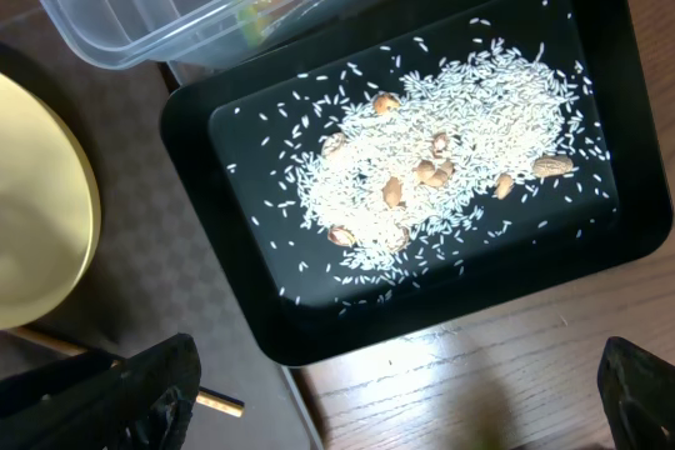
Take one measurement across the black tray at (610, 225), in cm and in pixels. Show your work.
True size ≈ 27.8 cm
Edges: (205, 231), (645, 87)
Size in the image = sqrt((645 - 205)^2 + (231 - 87)^2) = 463 px
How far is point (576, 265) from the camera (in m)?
0.27
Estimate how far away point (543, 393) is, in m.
0.32
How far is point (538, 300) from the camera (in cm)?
30.0
